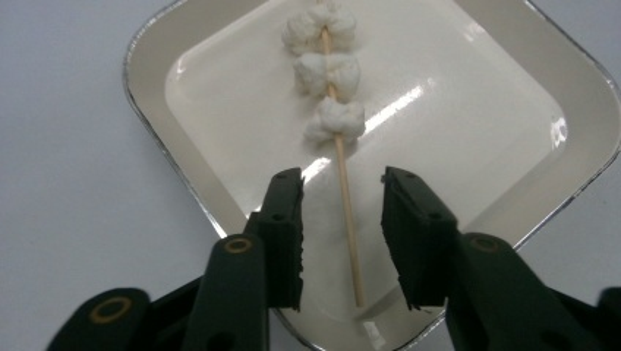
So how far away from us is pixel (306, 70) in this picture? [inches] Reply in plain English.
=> Pixel (306, 70) has a depth from the camera of 4.9 inches.
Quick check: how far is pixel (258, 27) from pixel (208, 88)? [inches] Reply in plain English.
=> The actual distance between pixel (258, 27) and pixel (208, 88) is close to 1.4 inches.
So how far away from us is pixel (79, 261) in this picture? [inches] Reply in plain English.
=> Pixel (79, 261) lies at roughly 4.7 inches from the camera.
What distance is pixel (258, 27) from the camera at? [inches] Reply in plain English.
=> The distance between the camera and pixel (258, 27) comes out to 5.6 inches.
